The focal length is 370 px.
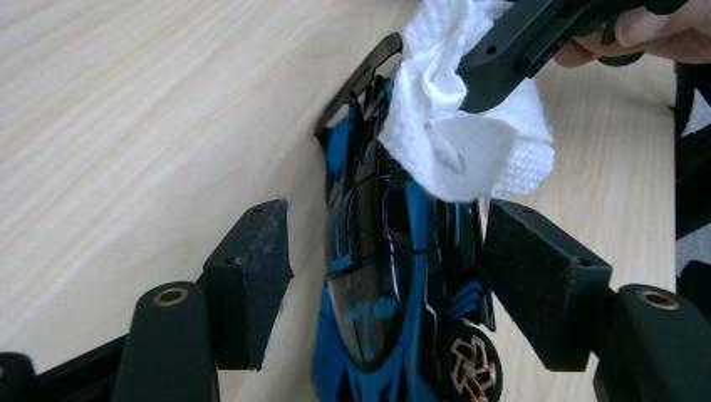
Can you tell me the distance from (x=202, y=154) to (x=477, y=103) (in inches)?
4.88

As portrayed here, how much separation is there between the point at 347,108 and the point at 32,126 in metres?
0.137

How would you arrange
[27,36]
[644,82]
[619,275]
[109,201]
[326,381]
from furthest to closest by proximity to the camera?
[644,82]
[619,275]
[27,36]
[109,201]
[326,381]

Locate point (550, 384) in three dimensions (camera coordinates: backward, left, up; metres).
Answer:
(-0.163, -0.088, -0.083)

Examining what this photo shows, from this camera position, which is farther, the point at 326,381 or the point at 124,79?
the point at 124,79

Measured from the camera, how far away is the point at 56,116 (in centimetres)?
16.0

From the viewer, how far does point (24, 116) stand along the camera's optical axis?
0.157 meters

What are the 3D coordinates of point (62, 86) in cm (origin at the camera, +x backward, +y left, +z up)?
(-16.7, 13.6, 5.3)

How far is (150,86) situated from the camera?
0.178 m

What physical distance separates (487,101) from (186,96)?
144mm

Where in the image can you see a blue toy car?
[378,334]

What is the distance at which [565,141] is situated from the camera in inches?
9.20

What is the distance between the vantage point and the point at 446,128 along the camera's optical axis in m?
0.104

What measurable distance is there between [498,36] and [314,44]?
13.8 centimetres

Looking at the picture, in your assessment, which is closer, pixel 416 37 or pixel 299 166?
pixel 416 37

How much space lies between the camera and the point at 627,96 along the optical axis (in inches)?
10.67

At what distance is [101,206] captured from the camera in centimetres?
14.9

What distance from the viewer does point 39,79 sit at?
0.166 m
